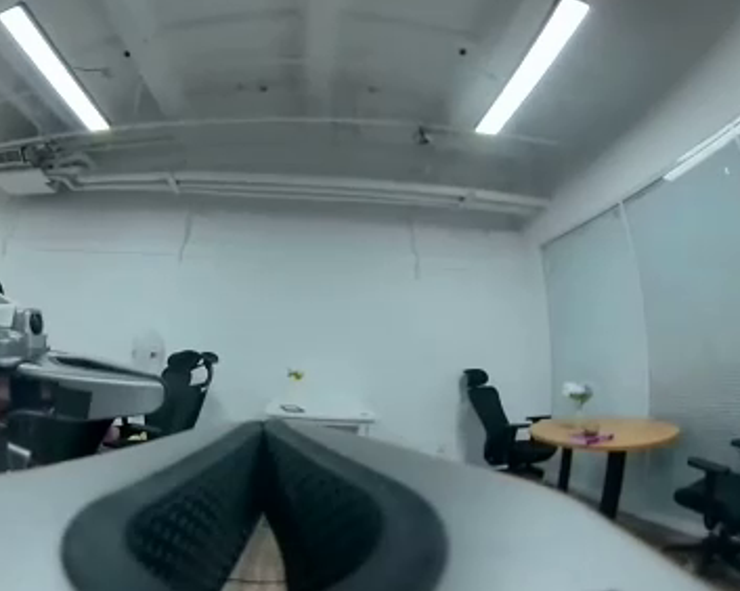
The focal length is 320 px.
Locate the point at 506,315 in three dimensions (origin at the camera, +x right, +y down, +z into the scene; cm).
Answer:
(147.9, 22.4, 354.1)

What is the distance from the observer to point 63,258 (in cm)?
241.2

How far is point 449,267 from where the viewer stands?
349.9 centimetres

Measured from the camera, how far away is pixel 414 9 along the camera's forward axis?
80.87 inches

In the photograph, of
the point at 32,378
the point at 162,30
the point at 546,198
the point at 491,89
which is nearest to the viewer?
the point at 32,378

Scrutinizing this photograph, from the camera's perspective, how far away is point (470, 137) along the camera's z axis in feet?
9.457

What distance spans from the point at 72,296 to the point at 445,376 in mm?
4035

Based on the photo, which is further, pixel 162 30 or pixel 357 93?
pixel 357 93

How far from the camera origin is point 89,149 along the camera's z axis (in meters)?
2.211

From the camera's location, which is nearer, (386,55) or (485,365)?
(386,55)

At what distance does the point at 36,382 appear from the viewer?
0.115 metres

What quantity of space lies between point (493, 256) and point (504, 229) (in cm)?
39.9

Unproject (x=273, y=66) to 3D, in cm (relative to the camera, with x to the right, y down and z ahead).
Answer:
(-77.2, -215.8, 241.9)

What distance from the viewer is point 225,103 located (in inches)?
107.91

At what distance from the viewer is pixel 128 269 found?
262.3 centimetres

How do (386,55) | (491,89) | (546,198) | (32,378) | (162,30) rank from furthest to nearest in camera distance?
(546,198) → (491,89) → (386,55) → (162,30) → (32,378)

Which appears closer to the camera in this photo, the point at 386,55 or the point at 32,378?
the point at 32,378

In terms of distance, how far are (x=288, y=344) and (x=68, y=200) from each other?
10.675 feet

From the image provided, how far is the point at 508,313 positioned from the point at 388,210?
5.587ft

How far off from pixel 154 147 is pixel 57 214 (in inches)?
60.92

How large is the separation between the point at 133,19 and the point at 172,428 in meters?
2.968

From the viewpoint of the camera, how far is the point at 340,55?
8.083ft

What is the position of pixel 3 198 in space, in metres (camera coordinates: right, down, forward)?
(-4.807, -1.260, 2.229)
